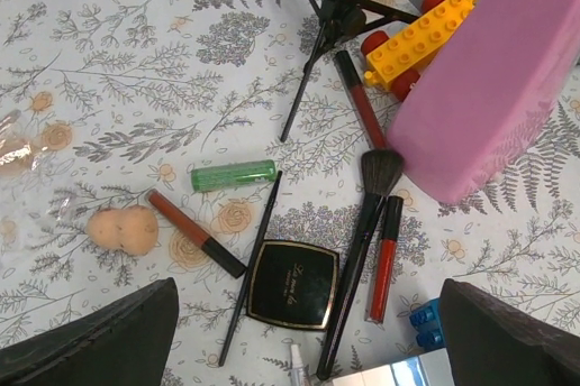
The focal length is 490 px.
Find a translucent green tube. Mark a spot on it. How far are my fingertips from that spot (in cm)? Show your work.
Where the fingertips would meet: at (305, 293), depth ≈ 14.9 cm
Translucent green tube: at (235, 175), depth ≈ 39.4 cm
Ahead = object depth − fingertip depth = 39.4 − 14.9 = 24.5 cm
Right of the fingertips ≈ -6.1 cm
Down from the fingertips ≈ -6.5 cm
Straight-line distance = √(ahead² + right² + down²) = √(24.5² + (-6.1)² + (-6.5)²) = 26.1 cm
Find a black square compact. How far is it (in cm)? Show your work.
Position in the image: (291, 294)
Edges: (285, 327), (302, 242)
Size in the image = √((302 − 285)² + (327 − 242)²) = 87 px
Physical size ≈ 6.6 cm
Depth = focal length × physical size ÷ size in the image = 490 × 6.6 ÷ 87 = 37.2 cm
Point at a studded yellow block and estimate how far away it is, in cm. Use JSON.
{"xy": [407, 52], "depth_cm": 41.0}
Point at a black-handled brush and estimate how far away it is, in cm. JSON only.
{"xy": [381, 162], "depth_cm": 39.7}
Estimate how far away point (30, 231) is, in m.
0.398
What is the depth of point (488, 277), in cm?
38.8
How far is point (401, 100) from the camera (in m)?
0.424
